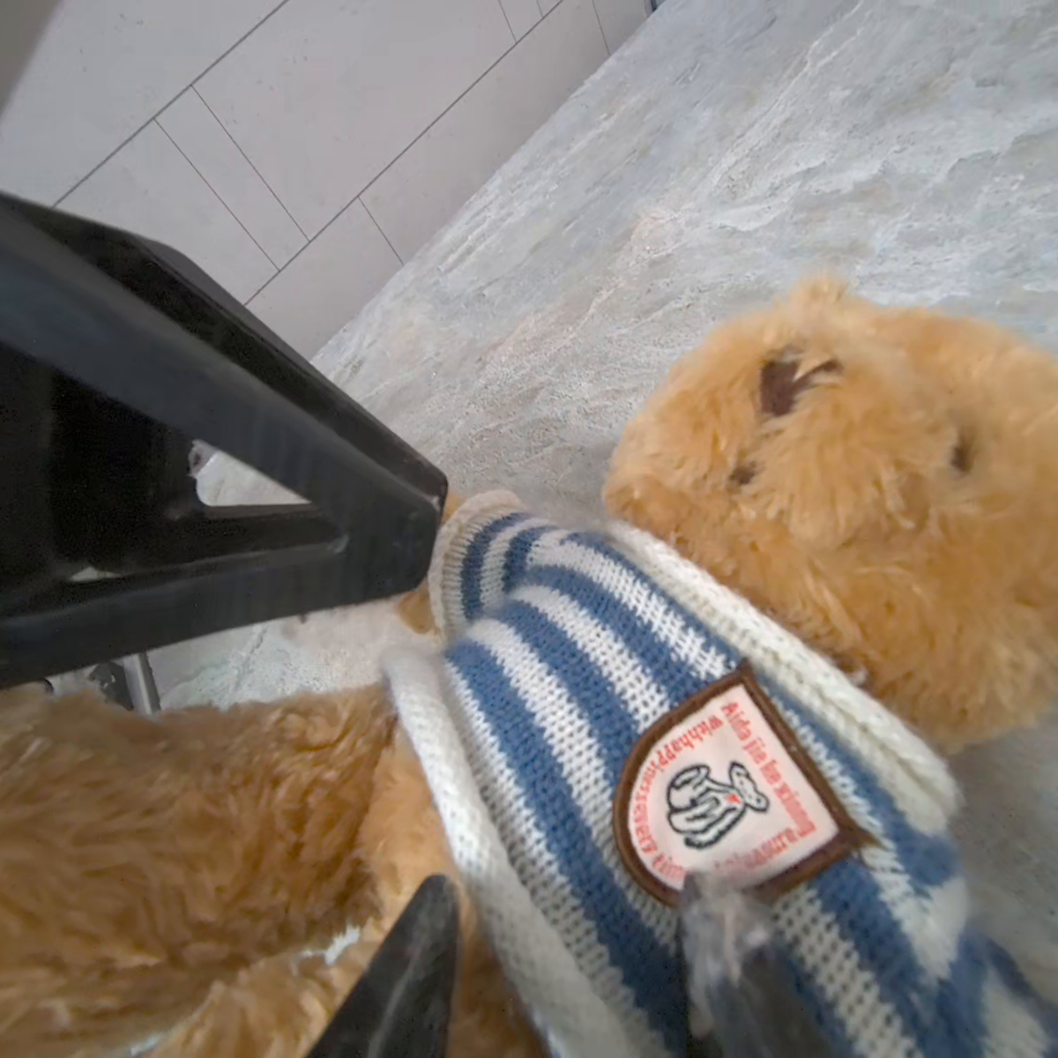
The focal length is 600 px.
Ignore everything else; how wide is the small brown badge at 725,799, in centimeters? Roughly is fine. 3 centimeters.
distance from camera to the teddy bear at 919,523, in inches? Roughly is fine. 4 inches.
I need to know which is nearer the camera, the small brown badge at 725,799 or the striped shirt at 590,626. The small brown badge.
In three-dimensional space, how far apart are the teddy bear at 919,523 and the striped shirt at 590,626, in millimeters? 66 millimeters.
